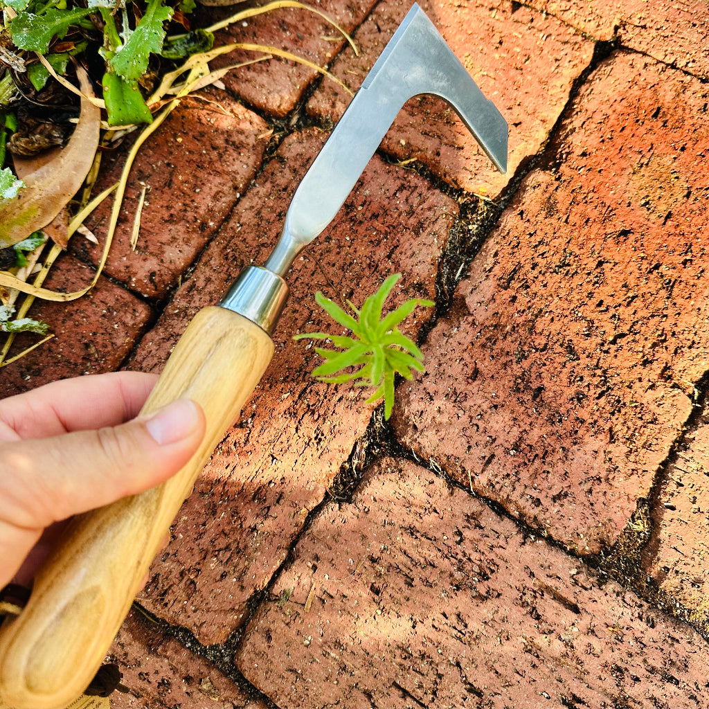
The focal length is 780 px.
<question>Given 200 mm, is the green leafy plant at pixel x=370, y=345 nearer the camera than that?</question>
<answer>nope</answer>
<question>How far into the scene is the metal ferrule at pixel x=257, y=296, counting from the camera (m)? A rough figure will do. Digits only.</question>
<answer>0.29</answer>
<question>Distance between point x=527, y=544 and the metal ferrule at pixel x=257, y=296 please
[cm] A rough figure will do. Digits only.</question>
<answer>18</answer>
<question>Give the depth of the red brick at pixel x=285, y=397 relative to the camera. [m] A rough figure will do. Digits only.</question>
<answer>0.38</answer>
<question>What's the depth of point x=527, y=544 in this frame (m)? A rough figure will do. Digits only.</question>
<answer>0.37</answer>
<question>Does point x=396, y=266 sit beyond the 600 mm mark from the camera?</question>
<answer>nope</answer>
